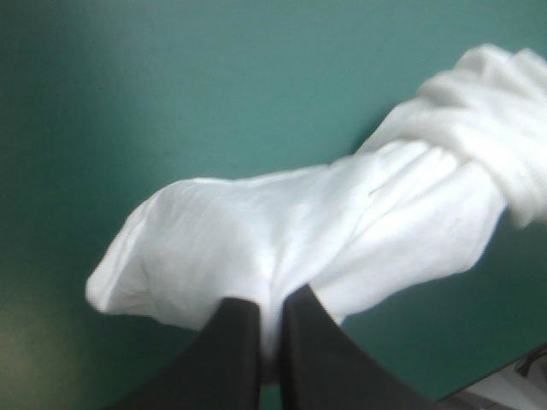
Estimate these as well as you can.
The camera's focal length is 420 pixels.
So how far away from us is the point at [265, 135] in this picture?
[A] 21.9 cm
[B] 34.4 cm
[B]
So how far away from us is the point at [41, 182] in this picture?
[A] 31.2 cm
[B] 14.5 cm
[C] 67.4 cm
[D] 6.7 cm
[A]
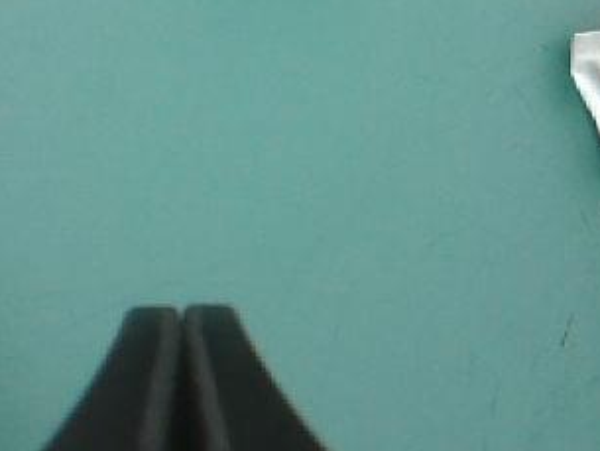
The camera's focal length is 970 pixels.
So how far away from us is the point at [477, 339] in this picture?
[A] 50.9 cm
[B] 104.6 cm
[A]
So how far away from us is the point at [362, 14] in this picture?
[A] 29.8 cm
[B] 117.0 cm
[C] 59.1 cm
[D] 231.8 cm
[C]
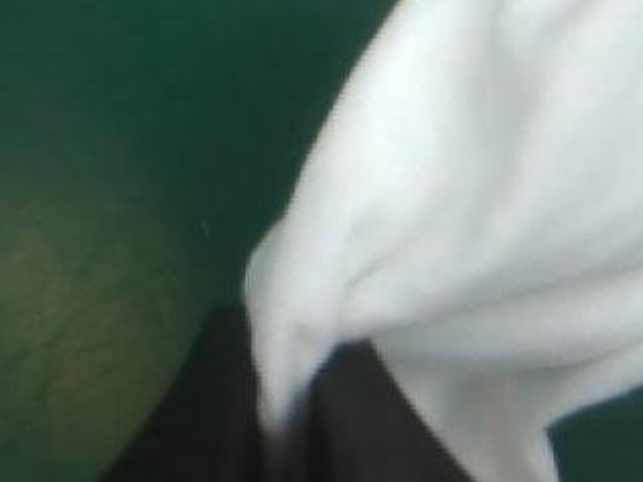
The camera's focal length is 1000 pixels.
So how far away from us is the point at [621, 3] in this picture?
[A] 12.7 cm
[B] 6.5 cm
[A]
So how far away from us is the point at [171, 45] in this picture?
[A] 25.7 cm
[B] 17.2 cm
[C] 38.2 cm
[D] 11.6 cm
[B]
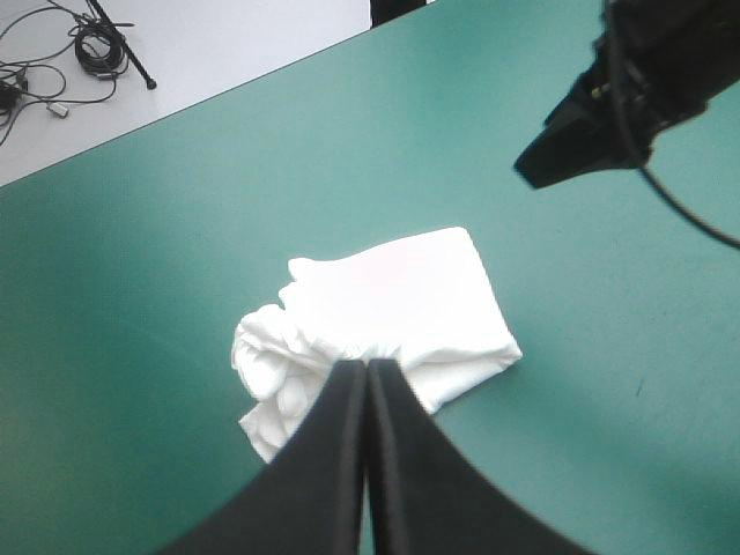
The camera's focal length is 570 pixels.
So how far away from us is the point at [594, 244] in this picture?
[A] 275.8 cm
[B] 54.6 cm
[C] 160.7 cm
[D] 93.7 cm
[B]
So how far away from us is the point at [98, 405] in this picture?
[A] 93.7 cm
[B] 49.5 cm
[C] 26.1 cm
[B]
